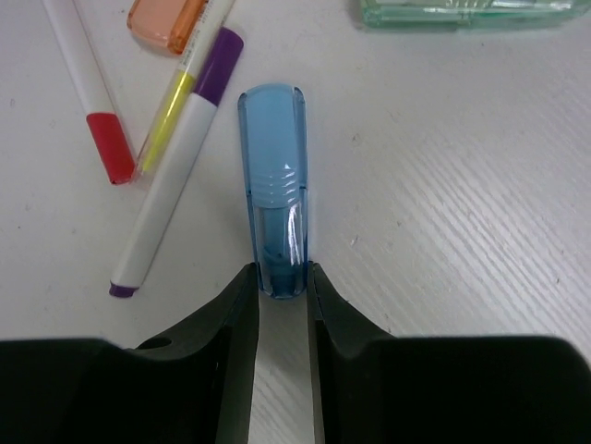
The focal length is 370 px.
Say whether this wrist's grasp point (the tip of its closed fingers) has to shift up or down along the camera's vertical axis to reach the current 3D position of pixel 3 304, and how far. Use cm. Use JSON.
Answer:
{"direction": "down", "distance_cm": 1.9}

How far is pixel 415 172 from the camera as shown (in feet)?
0.48

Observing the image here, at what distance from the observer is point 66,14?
0.530 ft

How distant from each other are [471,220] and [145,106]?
0.15 metres

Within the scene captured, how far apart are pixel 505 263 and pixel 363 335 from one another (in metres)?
0.09

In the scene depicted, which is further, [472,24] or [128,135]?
[128,135]

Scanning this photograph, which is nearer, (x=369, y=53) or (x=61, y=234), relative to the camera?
(x=369, y=53)

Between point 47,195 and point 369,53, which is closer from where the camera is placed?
point 369,53

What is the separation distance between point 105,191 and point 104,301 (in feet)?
0.16

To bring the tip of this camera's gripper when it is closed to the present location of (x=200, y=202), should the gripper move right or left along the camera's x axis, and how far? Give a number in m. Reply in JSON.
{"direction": "left", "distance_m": 0.037}

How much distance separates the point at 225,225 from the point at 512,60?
13.2 cm

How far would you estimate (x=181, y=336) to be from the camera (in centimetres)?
7.8

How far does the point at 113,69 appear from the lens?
0.540 feet

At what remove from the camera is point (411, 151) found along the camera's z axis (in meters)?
0.15

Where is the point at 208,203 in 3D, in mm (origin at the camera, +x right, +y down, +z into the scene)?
(-39, -9, 158)

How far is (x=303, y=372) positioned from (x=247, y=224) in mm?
67

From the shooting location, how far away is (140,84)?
163 millimetres

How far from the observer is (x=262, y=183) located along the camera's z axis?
5.52 inches

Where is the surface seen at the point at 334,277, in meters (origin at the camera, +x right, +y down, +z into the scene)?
(0.015, 0.022, 0.151)

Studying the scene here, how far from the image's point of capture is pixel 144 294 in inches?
6.41

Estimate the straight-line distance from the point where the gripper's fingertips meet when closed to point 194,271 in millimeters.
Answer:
41

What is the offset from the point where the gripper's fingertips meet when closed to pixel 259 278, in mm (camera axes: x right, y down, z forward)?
(-10, 3, 1)

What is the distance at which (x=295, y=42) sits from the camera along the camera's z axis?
0.501 feet

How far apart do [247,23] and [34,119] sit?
11.0 cm

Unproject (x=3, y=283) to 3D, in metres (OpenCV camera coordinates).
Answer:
(-0.141, 0.028, 0.173)
